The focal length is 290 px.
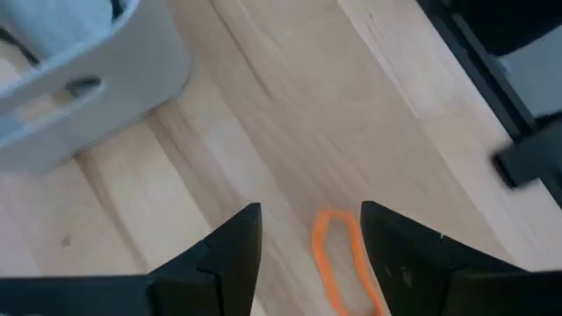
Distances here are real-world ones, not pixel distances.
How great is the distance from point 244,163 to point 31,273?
0.14 meters

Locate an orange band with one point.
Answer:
(342, 258)

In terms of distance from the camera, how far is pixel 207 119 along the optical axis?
0.17m

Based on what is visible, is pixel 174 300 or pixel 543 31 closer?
pixel 174 300

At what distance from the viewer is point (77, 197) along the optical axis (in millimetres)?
163

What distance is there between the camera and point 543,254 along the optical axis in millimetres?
168

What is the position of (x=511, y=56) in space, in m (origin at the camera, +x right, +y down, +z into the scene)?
(0.141, -0.065, 0.174)

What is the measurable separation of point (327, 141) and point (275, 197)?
0.04 metres

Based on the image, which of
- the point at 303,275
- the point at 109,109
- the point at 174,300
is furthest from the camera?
the point at 303,275

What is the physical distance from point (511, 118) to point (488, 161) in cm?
3.0

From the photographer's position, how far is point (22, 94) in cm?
9.0

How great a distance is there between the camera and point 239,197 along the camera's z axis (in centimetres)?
16.5

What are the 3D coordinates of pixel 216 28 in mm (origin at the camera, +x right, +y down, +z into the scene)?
(-41, -81, 174)

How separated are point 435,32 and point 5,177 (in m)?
0.27

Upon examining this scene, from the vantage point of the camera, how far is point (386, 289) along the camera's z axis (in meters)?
0.09

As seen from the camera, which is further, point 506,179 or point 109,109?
point 506,179

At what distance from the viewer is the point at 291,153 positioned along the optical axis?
16.8 centimetres

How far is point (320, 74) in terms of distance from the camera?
6.80 inches
